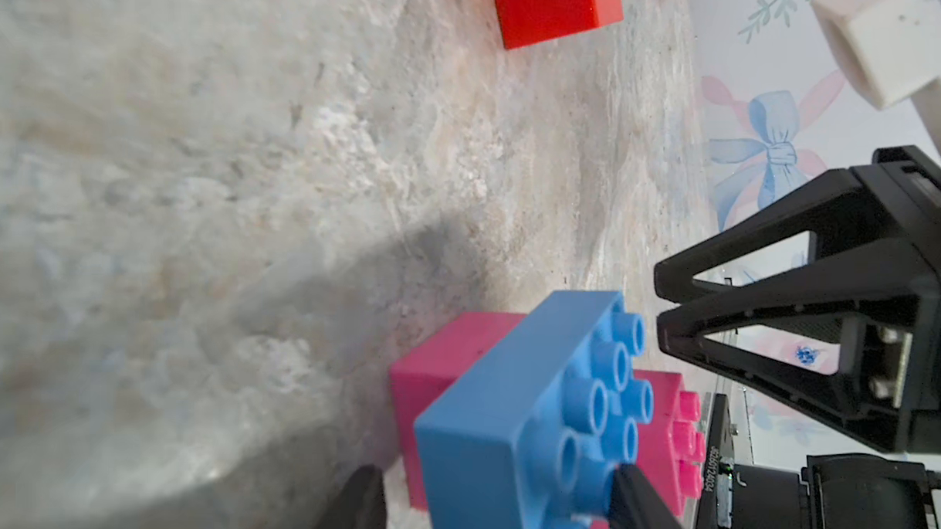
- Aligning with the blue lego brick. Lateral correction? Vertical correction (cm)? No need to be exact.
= right by 0 and up by 2
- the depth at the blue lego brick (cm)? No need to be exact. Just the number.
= 8
